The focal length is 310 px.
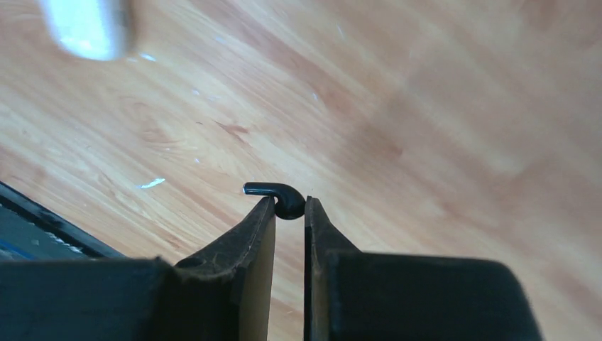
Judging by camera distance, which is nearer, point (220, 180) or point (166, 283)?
point (166, 283)

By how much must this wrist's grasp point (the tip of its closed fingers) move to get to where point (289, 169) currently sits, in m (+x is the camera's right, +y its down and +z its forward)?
(0.000, -0.018, 0.074)

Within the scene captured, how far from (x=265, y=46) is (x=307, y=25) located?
2.9cm

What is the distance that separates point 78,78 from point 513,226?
1.081 ft

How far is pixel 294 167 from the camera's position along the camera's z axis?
0.222m

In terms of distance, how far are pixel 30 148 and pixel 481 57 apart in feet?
1.172

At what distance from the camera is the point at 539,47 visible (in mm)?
156

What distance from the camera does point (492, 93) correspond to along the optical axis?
171 mm

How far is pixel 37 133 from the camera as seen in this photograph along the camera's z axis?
0.259 metres

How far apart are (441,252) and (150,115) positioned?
243mm

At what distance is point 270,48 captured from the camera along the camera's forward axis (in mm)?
185

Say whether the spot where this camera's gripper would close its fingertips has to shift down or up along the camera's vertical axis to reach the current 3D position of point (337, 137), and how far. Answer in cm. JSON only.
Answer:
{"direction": "up", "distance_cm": 3.9}

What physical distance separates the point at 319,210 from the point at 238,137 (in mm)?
117

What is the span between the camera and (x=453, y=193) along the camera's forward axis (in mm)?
206

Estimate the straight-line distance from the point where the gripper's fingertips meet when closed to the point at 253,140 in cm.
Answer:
8.3

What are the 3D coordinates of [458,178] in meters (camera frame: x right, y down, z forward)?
(0.106, 0.006, 0.200)

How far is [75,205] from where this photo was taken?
0.966 ft

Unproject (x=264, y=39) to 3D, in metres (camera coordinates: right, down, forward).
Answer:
(-0.020, -0.078, 0.183)

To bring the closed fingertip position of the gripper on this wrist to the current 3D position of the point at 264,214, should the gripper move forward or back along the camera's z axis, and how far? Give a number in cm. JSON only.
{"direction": "back", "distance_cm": 3.2}

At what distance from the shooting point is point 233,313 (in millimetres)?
60

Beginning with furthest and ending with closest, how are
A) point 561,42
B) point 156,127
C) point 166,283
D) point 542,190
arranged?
point 156,127 > point 542,190 > point 561,42 > point 166,283

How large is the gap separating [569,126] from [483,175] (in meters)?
0.051

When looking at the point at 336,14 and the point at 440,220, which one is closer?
the point at 336,14

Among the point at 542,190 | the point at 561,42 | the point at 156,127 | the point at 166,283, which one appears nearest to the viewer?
the point at 166,283

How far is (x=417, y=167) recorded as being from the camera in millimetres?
202

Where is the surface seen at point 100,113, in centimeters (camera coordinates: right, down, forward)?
(-15.3, -4.3, 23.4)

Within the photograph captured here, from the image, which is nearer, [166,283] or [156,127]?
[166,283]
